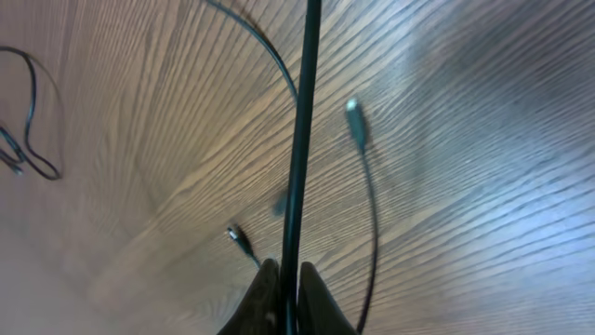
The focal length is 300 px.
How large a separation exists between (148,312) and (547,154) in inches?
29.72

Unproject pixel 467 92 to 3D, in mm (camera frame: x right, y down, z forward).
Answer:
(113, -48, 196)

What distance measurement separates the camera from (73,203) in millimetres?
561

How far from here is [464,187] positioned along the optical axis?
22.5 centimetres

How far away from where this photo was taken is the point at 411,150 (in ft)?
0.76

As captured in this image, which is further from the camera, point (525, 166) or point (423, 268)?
point (423, 268)

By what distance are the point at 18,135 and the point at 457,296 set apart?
708mm

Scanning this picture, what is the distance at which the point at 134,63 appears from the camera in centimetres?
31.7

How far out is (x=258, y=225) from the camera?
1.153 ft

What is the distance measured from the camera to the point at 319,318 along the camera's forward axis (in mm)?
60

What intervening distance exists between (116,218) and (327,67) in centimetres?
46.2

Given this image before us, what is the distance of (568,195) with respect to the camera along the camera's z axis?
0.20 metres

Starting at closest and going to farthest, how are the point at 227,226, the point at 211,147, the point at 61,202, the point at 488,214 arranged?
1. the point at 488,214
2. the point at 211,147
3. the point at 227,226
4. the point at 61,202

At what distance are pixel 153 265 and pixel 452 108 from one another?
0.53 metres

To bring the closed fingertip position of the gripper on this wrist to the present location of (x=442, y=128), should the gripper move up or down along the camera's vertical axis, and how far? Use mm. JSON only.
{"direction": "up", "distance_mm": 61}

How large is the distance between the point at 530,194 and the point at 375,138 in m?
0.11

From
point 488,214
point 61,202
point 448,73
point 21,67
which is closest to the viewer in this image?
point 448,73

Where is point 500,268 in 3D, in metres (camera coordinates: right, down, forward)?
(0.168, 0.083, 0.243)

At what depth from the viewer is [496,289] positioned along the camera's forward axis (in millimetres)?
253

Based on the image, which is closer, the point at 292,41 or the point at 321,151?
the point at 292,41

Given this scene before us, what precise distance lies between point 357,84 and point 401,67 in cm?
3.3

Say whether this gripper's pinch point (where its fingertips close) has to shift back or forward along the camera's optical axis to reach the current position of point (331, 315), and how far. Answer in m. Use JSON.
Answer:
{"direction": "back", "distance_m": 0.034}

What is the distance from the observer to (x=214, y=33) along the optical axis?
0.845ft

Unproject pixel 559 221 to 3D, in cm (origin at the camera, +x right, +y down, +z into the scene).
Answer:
(18.4, 3.9, 20.7)

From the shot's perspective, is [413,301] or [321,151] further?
[413,301]

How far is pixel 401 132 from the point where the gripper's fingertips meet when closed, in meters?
0.17

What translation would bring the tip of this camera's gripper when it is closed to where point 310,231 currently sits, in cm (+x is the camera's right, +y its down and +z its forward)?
(1.7, 3.4, 22.4)
